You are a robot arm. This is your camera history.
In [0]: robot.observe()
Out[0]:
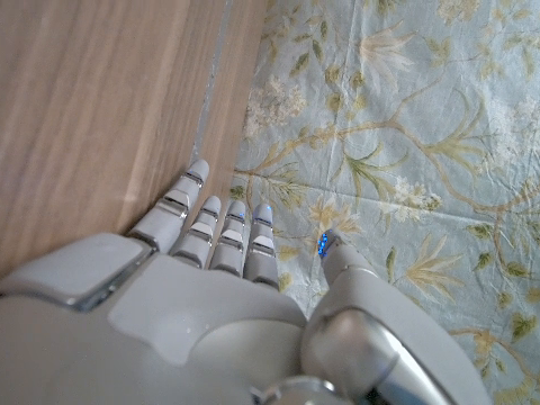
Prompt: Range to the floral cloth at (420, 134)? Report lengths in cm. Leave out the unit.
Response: 47.4

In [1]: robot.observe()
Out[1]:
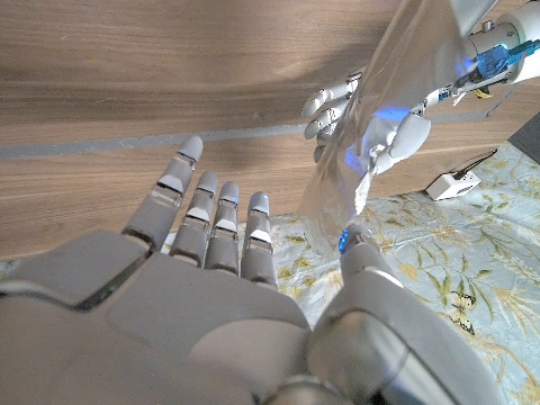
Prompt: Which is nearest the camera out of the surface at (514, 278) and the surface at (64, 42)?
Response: surface at (64, 42)

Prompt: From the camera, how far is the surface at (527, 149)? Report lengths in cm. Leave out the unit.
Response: 98.8

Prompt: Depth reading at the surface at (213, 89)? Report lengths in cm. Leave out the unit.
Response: 36.1

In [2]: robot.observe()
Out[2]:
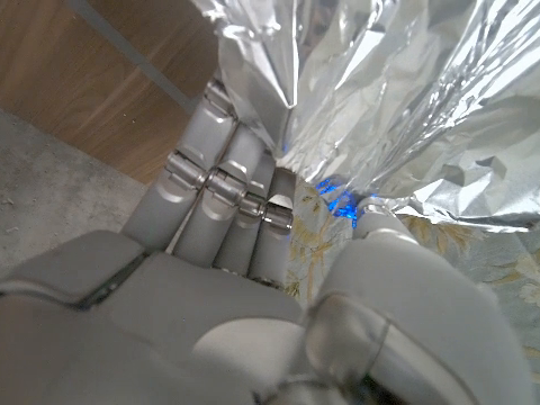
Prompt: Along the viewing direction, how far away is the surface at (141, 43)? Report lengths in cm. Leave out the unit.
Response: 32.3

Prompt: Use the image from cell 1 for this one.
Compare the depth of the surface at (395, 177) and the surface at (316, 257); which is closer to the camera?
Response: surface at (316, 257)

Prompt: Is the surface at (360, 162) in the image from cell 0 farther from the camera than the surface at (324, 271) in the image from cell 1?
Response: no

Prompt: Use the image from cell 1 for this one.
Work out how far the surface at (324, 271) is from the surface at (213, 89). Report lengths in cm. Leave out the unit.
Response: 41.8

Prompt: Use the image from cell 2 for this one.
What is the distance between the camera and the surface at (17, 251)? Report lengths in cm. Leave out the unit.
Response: 31.8

